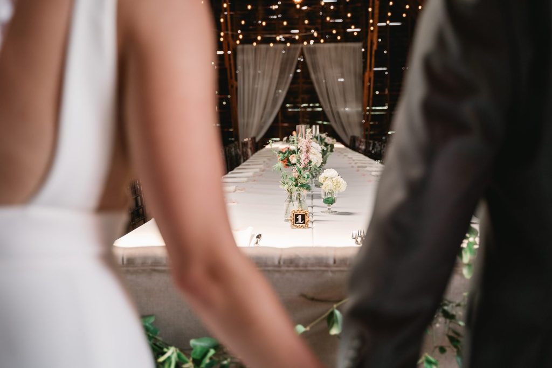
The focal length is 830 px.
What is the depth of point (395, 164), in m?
2.272
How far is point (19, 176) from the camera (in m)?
2.366
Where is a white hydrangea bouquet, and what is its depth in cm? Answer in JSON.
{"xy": [331, 188], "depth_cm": 469.9}
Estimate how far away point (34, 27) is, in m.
2.371
